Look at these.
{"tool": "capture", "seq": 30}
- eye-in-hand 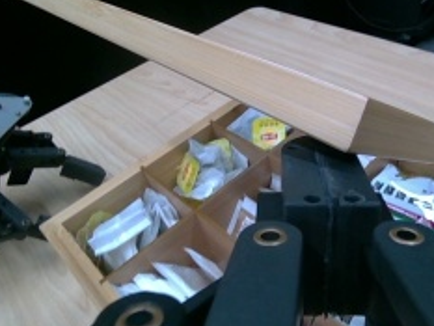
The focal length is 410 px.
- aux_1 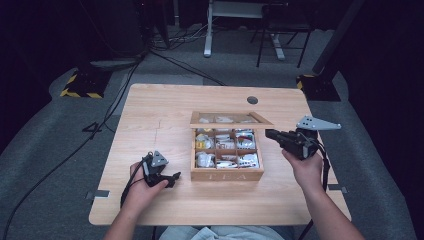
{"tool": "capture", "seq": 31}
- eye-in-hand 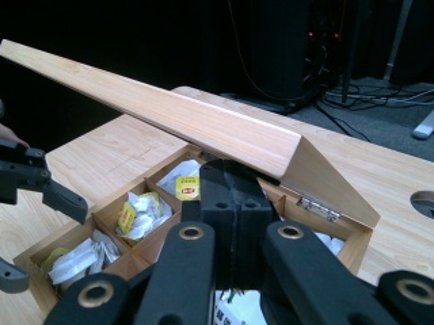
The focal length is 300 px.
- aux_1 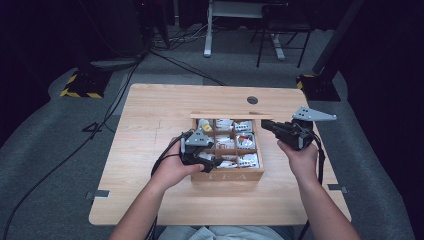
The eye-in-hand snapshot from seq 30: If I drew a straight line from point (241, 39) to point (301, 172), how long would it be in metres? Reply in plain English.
The segment joining point (241, 39) and point (301, 172) has a length of 0.561 metres.
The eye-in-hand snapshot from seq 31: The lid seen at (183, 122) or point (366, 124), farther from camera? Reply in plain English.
Measured from the camera, the farther of the lid seen at (183, 122) and point (366, 124) is point (366, 124).
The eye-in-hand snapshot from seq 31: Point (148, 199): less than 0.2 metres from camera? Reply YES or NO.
NO
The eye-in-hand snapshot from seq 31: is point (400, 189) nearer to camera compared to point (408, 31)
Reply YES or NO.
YES
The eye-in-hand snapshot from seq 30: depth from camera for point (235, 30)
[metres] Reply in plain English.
The scene depth at point (235, 30) is 0.646 metres.
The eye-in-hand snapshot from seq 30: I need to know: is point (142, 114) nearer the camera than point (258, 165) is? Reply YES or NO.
NO
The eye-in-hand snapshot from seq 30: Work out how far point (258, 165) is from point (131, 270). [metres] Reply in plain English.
In the real scene, point (258, 165) and point (131, 270) are separated by 0.111 metres, point to point.
